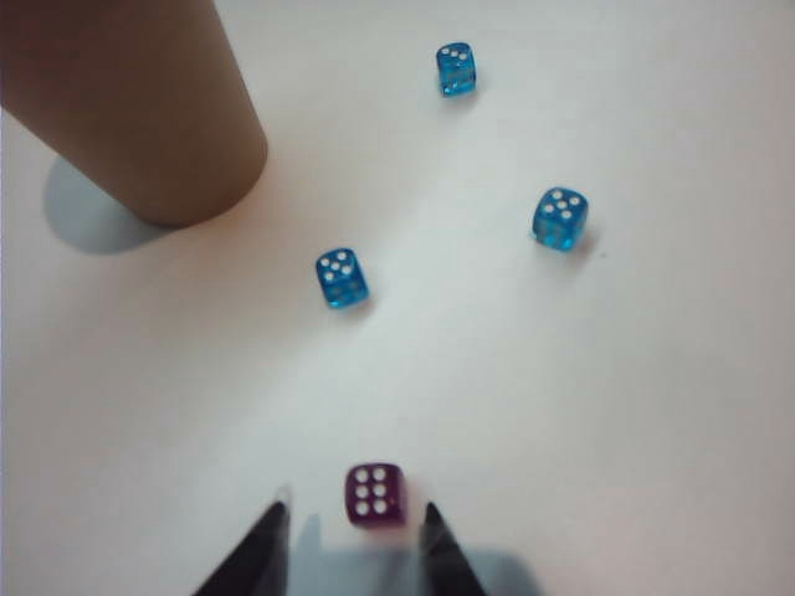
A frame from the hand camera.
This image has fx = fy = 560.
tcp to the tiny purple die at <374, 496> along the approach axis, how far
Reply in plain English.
2cm or so.

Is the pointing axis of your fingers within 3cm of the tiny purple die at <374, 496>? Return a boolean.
true

